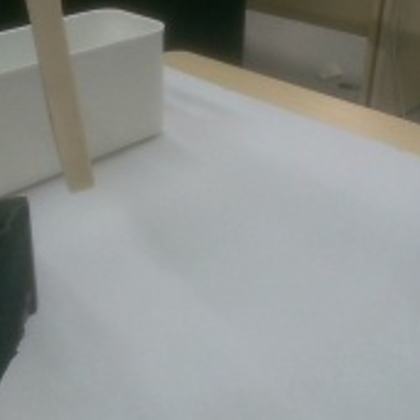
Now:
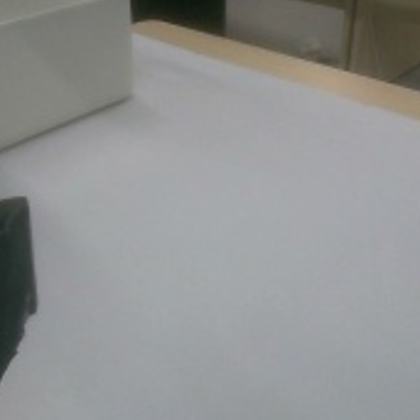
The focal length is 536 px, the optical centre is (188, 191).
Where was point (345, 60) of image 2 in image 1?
[366, 87]
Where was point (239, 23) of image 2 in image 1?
[257, 49]
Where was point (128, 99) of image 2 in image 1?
[157, 136]
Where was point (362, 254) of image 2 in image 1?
[401, 316]
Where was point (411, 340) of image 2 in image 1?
out of view
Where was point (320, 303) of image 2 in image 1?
[359, 370]
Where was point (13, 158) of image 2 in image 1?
[40, 196]
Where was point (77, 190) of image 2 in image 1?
[105, 233]
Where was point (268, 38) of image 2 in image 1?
[289, 62]
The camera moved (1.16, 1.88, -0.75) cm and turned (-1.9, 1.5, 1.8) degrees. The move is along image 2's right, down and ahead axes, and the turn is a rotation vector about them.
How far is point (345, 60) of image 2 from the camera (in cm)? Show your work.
In image 1: (366, 87)
Lens distortion: small
Corrected for the turn = (366, 87) rotated by (1.9, -1.5, -1.8) degrees = (348, 64)
Parallax in y = 64 - 60 = 4 px, too small to triangulate
Depth by eye: about 187.5 cm
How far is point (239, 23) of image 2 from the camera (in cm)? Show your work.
In image 1: (257, 49)
Lens distortion: small
Corrected for the turn = (257, 49) rotated by (1.9, -1.5, -1.8) degrees = (239, 28)
Parallax in y = 28 - 23 = 5 px, too small to triangulate
Depth by eye: about 258.7 cm
